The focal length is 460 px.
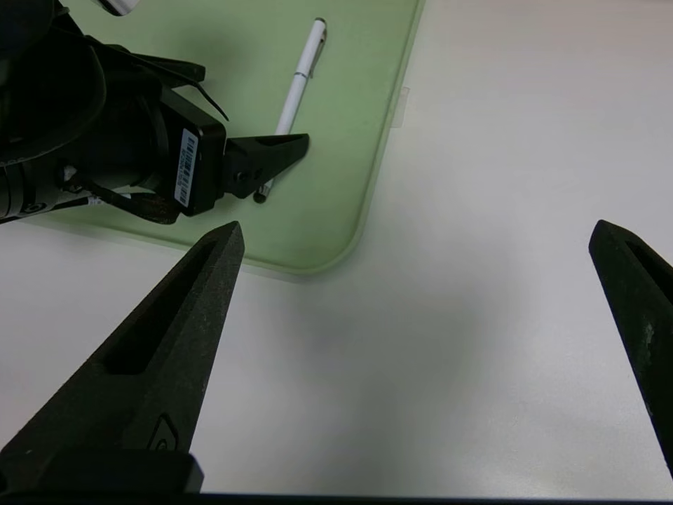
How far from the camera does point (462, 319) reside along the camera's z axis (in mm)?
247

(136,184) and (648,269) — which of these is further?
(136,184)

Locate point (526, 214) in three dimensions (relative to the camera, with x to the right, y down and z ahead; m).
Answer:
(0.110, -0.022, 0.256)

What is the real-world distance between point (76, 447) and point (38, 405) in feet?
0.93

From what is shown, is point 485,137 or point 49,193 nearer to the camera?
point 49,193

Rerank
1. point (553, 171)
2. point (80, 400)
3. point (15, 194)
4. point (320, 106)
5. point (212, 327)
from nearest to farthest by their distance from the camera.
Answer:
1. point (80, 400)
2. point (212, 327)
3. point (15, 194)
4. point (553, 171)
5. point (320, 106)

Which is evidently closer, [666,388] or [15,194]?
[666,388]

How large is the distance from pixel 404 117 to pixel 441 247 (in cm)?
9.1

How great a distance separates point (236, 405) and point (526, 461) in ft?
0.52

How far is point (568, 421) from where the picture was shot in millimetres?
220

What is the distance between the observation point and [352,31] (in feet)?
1.05

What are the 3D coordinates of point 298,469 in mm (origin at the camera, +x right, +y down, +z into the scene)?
(-20, 116, 245)

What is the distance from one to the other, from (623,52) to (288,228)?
238 millimetres

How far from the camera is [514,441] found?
22.3 cm

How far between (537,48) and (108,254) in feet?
1.03

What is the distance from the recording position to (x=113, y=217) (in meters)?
0.32

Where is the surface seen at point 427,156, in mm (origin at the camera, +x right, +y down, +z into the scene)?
(57, -60, 281)

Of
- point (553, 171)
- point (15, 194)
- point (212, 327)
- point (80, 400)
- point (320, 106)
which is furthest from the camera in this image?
point (320, 106)

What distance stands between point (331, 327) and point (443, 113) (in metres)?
0.15

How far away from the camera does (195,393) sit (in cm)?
9.0

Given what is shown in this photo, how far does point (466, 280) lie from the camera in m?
0.25

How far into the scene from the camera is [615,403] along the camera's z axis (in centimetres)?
21.7

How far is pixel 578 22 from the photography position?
0.28 meters
